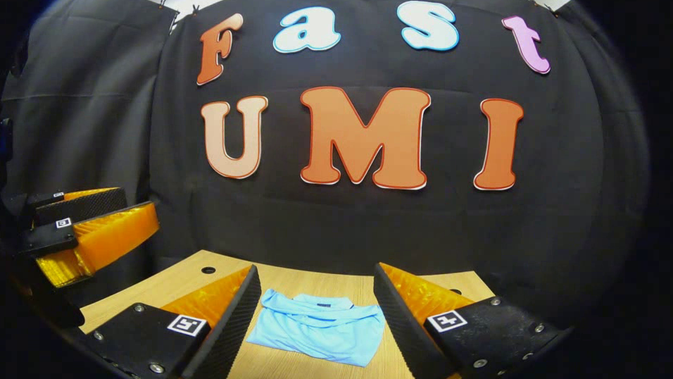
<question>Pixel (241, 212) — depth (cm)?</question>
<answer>It's roughly 73.0 centimeters from the lens.</answer>
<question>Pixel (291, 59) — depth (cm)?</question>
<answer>It's roughly 57.5 centimeters from the lens.</answer>
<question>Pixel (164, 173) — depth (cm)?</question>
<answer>It's roughly 68.3 centimeters from the lens.</answer>
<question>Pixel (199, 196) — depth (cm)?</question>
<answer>It's roughly 74.8 centimeters from the lens.</answer>
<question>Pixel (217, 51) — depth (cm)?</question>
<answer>It's roughly 60.6 centimeters from the lens.</answer>
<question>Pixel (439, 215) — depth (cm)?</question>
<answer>It's roughly 61.9 centimeters from the lens.</answer>
